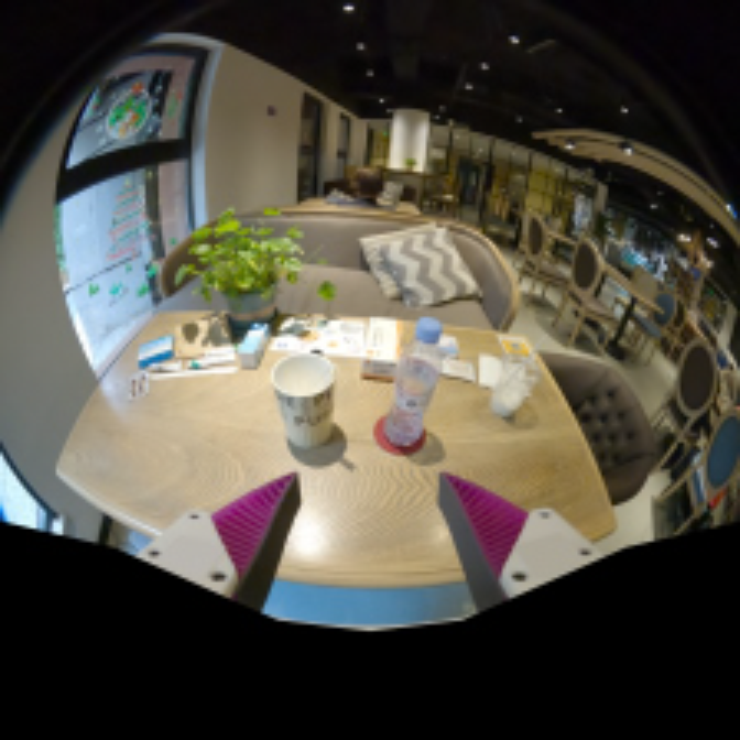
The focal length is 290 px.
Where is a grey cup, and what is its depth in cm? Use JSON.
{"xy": [305, 401], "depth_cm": 36.6}
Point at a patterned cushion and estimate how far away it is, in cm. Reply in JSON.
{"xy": [421, 265], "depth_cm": 130.1}
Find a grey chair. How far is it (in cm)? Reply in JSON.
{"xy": [609, 414], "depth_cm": 74.2}
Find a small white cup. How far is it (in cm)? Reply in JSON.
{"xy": [510, 384], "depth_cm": 49.4}
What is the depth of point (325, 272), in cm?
149.3
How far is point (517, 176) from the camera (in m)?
4.60
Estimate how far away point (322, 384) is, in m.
0.44
